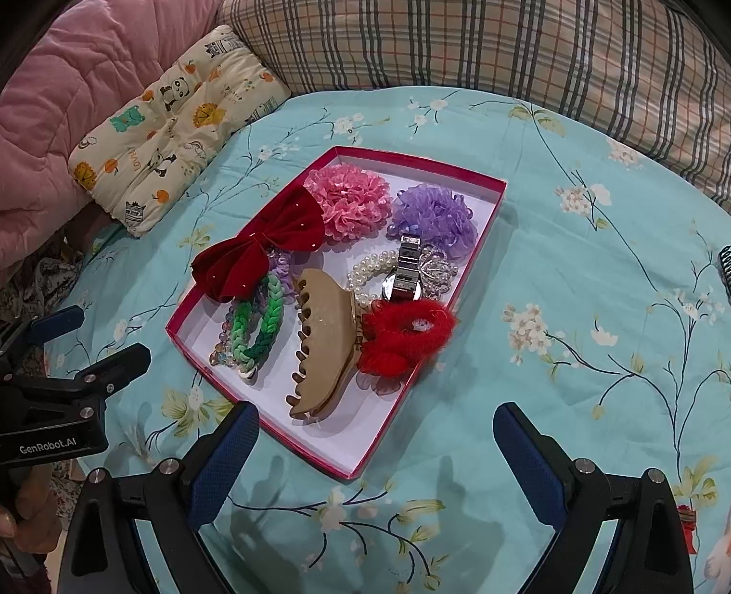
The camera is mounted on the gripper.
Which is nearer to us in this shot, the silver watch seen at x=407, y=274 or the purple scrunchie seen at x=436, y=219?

The silver watch.

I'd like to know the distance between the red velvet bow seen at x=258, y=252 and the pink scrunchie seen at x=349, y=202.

~9.6 cm.

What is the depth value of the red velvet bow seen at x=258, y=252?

~23.6 cm.

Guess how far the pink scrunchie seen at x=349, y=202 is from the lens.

~26.8 cm.

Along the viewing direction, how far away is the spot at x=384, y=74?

~40.2 cm.

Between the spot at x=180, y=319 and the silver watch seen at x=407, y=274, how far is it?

~21.1 cm.

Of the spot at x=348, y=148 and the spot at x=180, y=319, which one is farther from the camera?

The spot at x=348, y=148.

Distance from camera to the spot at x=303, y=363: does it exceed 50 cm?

No.

